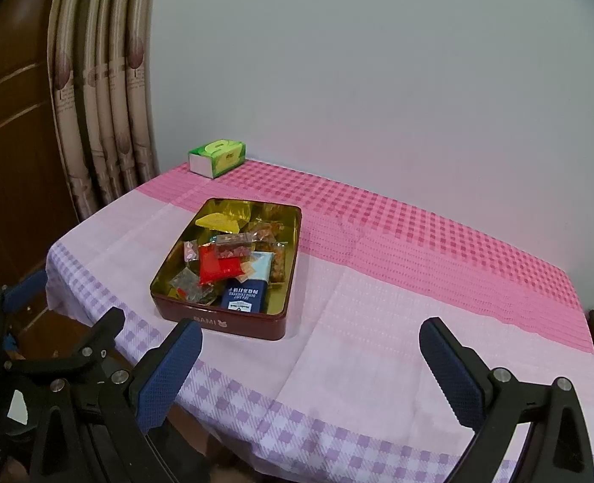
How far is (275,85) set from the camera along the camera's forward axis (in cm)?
60.3

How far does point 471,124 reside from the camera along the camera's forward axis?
0.441 metres

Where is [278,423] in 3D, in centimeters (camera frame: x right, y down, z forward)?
(-2.2, 19.0, 22.6)

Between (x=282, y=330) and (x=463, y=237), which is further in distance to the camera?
(x=463, y=237)

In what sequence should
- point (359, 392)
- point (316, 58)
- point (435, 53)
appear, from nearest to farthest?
1. point (359, 392)
2. point (435, 53)
3. point (316, 58)

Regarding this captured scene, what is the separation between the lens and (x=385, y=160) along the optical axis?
58.8cm

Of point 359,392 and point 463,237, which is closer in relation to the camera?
point 359,392

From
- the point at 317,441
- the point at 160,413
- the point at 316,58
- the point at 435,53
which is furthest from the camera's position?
the point at 316,58

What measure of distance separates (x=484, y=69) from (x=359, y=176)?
1.381 ft

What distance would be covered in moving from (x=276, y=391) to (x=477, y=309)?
35.2cm

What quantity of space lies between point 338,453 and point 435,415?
0.127 metres

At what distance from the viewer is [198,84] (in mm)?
695

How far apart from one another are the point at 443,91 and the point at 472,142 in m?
0.133

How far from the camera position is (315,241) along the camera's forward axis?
47.1 centimetres

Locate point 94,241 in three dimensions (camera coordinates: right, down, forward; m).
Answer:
(-0.415, -0.001, 0.417)

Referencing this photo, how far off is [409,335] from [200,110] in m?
0.854

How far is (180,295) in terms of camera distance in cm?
31.8

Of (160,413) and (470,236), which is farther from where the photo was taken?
(470,236)

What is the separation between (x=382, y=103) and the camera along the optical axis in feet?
1.695

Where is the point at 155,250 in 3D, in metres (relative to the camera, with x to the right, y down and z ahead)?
(-0.252, 0.015, 0.418)

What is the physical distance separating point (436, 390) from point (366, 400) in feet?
0.313

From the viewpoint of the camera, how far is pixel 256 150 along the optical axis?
29.21 inches

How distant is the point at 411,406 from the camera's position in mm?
242
